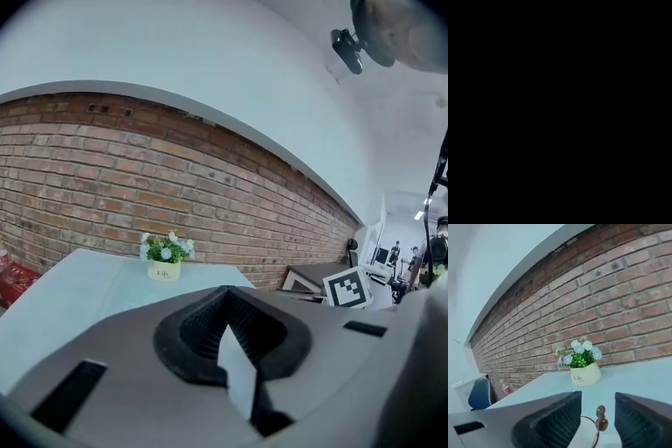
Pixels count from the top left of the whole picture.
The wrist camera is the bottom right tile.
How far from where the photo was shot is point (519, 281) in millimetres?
845

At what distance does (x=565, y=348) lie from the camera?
2.169 ft

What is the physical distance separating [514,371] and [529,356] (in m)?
0.370

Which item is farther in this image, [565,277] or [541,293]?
[541,293]

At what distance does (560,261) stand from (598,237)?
23.5cm

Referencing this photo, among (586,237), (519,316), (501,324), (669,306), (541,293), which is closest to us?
(669,306)

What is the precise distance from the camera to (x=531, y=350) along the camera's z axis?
88.2 cm

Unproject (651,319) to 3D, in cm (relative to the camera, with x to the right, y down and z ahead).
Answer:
(35.1, -7.0, 35.2)

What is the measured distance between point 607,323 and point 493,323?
123.5cm

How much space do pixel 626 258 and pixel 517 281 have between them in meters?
0.778

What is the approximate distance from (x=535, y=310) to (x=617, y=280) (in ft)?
1.749

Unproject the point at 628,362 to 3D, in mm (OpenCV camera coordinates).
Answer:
(297, 123, 443)

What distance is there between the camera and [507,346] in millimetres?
1133

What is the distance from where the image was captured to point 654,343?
1.168 feet

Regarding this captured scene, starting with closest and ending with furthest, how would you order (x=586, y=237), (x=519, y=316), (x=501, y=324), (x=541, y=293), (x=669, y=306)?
(x=669, y=306), (x=586, y=237), (x=541, y=293), (x=519, y=316), (x=501, y=324)

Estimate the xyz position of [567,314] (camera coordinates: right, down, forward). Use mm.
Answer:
(38, -113, 611)

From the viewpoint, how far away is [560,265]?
593 millimetres

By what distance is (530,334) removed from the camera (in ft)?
2.787

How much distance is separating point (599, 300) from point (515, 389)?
126.4 cm

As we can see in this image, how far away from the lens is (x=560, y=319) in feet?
2.125

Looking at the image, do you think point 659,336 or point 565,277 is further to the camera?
point 565,277

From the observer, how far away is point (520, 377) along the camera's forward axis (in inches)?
42.96

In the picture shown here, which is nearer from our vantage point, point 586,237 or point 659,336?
point 659,336
